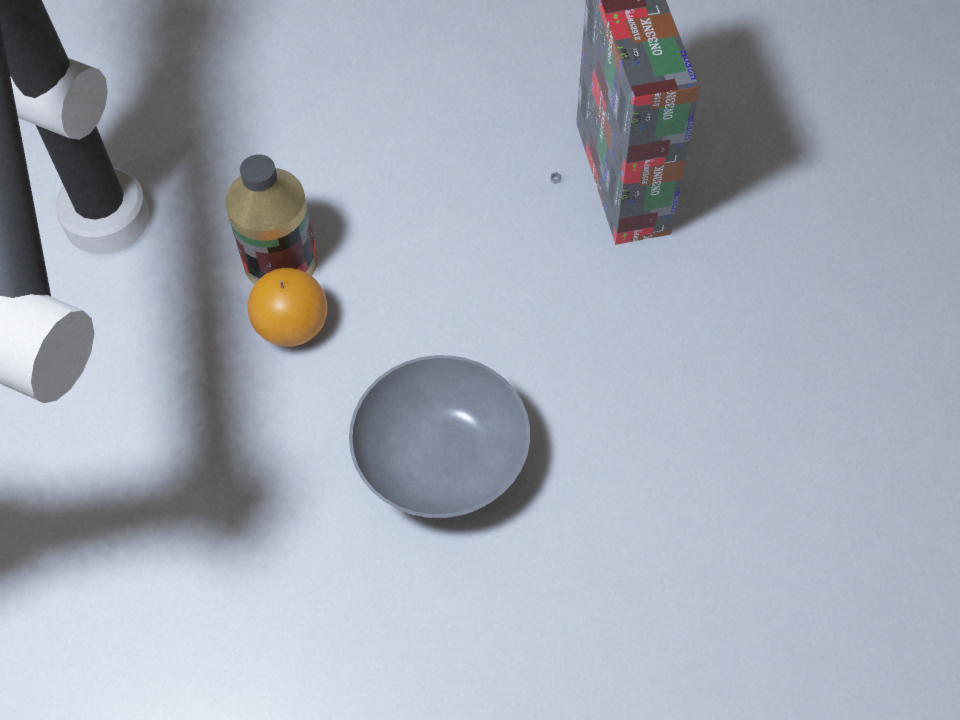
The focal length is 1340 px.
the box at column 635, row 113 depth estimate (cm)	110.1
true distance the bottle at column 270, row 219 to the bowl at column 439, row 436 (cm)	23.8
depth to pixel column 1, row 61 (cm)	86.2
